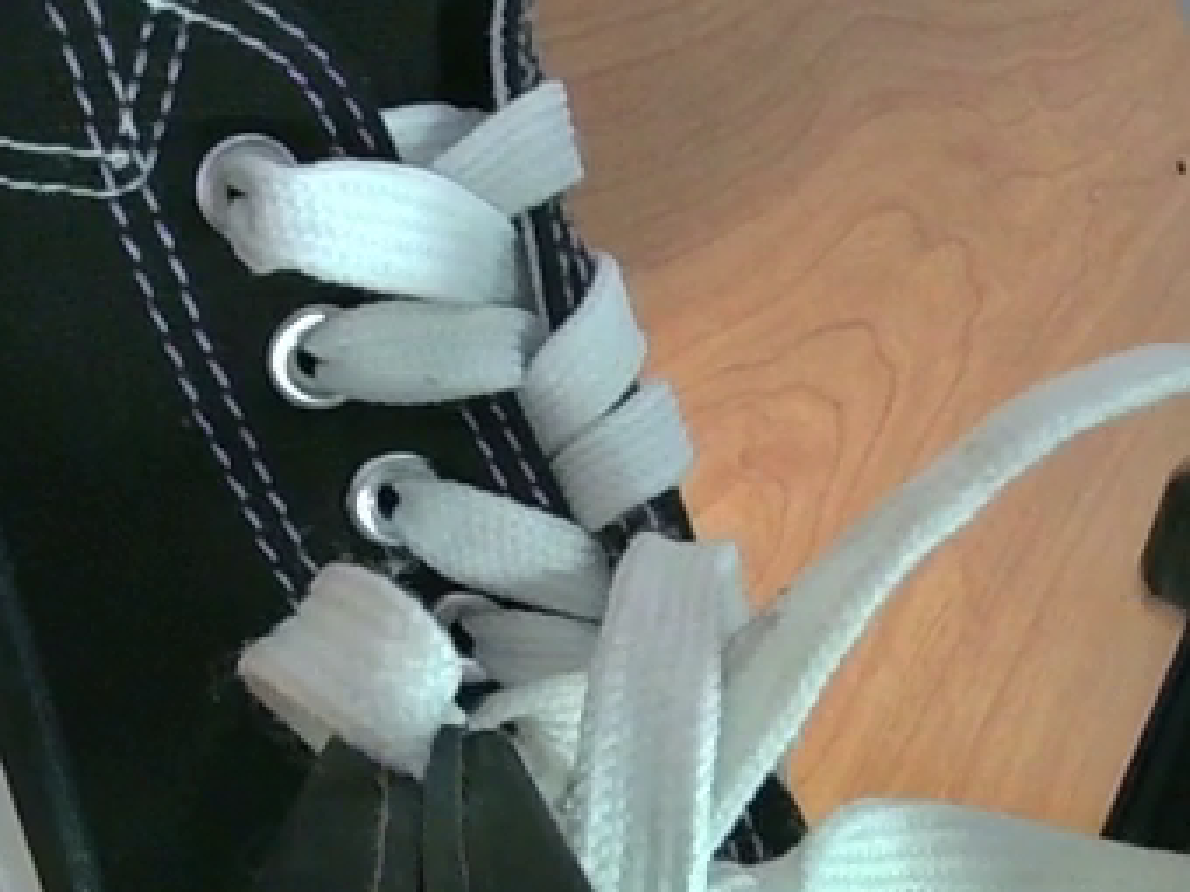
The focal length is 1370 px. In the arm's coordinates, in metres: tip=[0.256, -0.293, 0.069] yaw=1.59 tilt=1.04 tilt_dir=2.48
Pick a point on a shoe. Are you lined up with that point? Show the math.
Shoe: pixel (173, 330)
Spot straight below the gripper: (160, 802)
Offset right in the picture: about -0.004 m
Offset up in the picture: about 0.040 m
Picture right, in the arm's axes = (cos(yaw), sin(yaw)) = (cos(1.59), sin(1.59)) = (-0.019, 1.000)
Picture up, in the arm's axes = (-sin(yaw), cos(yaw)) = (-1.000, -0.019)
Move = offset right * picture right + offset up * picture up = -0.004 * (-0.019, 1.000) + 0.040 * (-1.000, -0.019) = (-0.040, -0.005) m
Target = tip + move = (0.256, -0.293) + (-0.040, -0.005) = (0.216, -0.298) m
Length of the move = sqrt((-0.040)^2 + (-0.005)^2) = 0.040 m
Lined up (within 0.02 m)? 0.040 >= 0.02, so no
